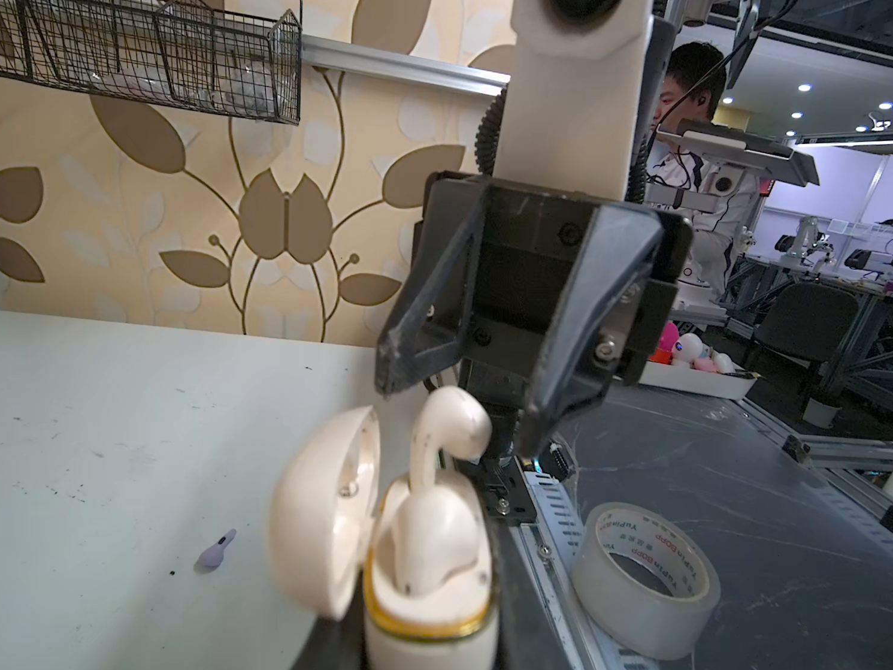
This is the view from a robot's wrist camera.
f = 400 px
Question: If the length of the lid is found by multiplying the length of the tape roll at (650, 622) by some factor, would a factor bigger than 1 be wrong?
Answer: yes

Question: If a claw at its widest opening fit the tape roll with no room to spare, could it pick up the white earbud at (435, 524)?
Answer: yes

Question: Considering only the white earbud at (435, 524) and the tape roll, is the tape roll in the foreground or the background?
Answer: the background

Question: Which way would you flick the lid, right or left from the camera's view, to widen its gap to the tape roll?
Answer: left

Question: Would it be wrong to deny that the tape roll is to the left of the lid, from the camera's perspective?
Answer: no

Question: Which is safer from a crop that removes the top part of the photo, the lid or the tape roll?
Answer: the tape roll

